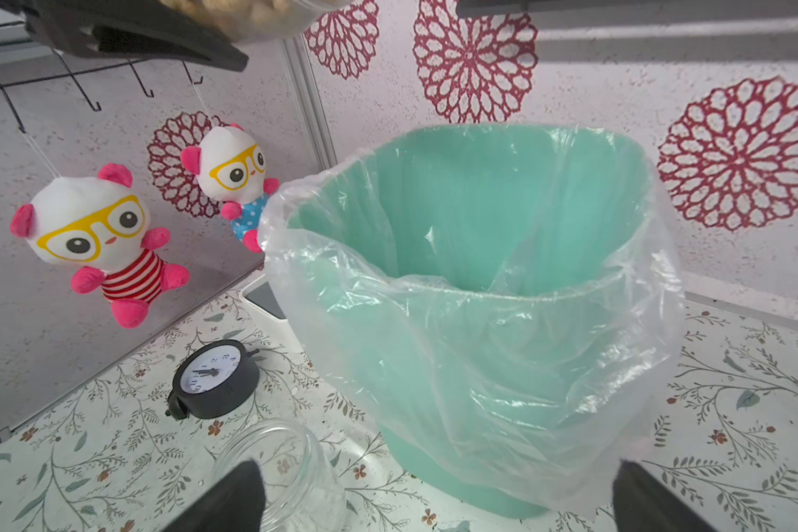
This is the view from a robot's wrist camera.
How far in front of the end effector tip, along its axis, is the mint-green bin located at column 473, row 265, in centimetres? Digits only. 29.5
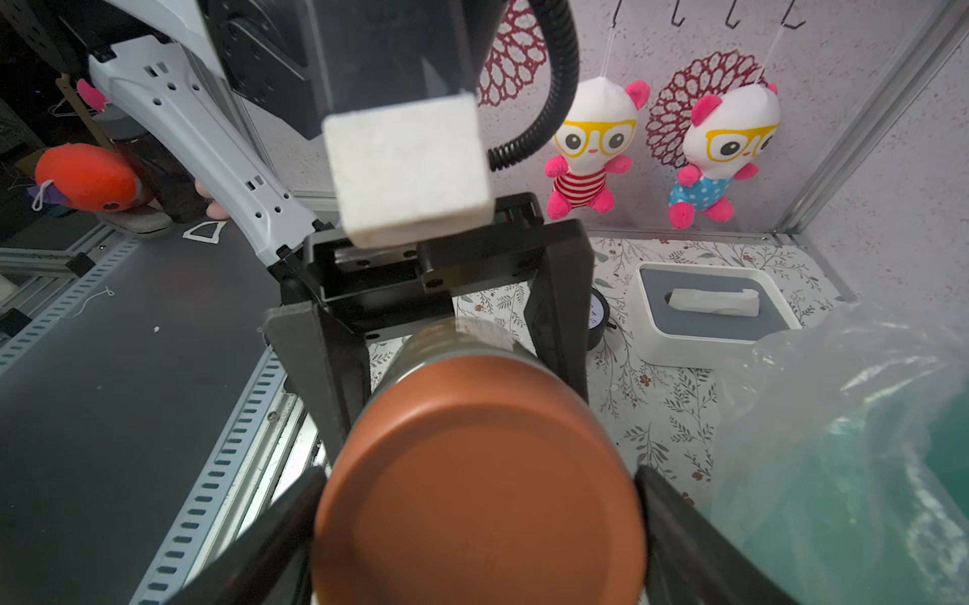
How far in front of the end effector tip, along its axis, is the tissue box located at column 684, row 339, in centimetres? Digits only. 28.3
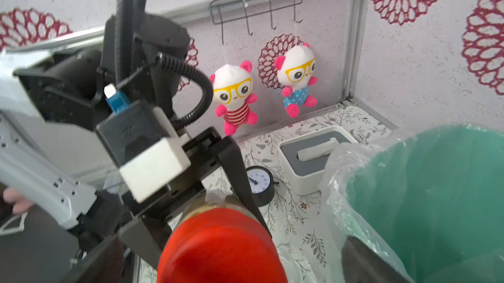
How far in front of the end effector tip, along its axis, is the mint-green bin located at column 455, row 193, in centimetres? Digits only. 16.0
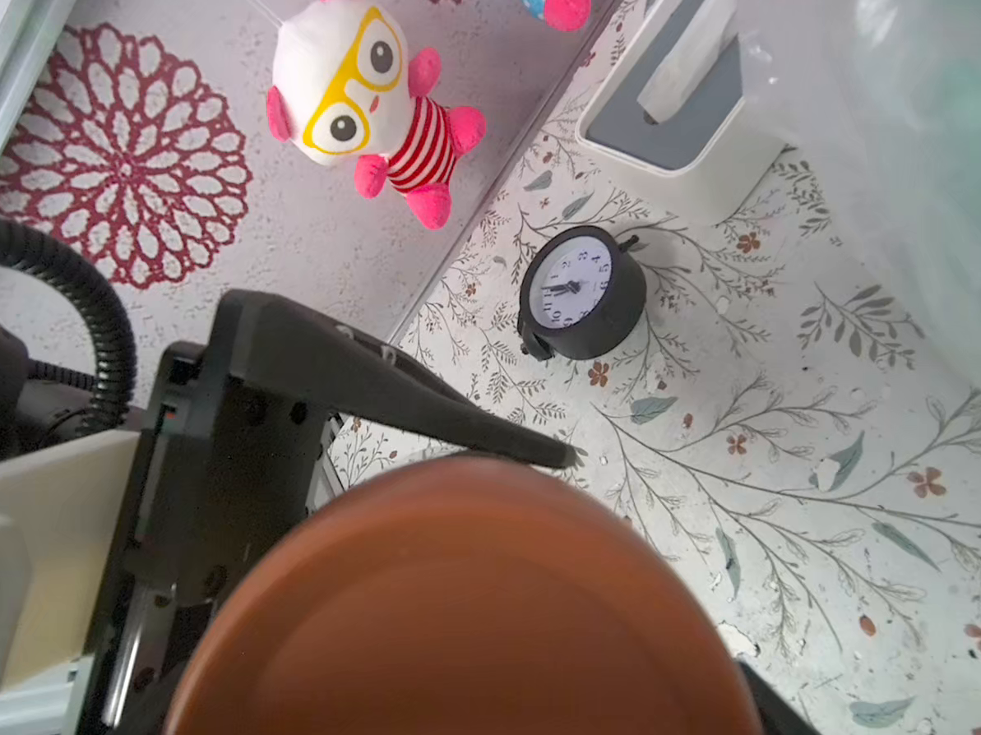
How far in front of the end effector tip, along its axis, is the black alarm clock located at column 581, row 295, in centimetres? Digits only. 32.4
